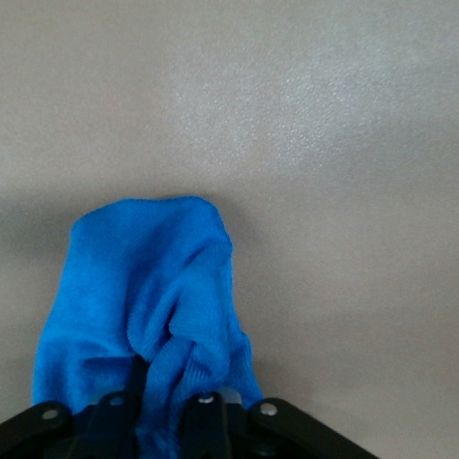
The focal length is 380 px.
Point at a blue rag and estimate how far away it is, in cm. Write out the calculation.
Pixel: (146, 284)
Edge pixels: (37, 354), (235, 313)
Apparent size = √((235 - 37)² + (354 - 313)²) = 202 px
Real size ≈ 7.3 cm
Distance = focal length × real size / apparent size = 380 × 7.3 / 202 = 13.7 cm
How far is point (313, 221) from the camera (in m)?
0.145
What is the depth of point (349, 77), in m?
0.135
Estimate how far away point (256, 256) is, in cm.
14.7
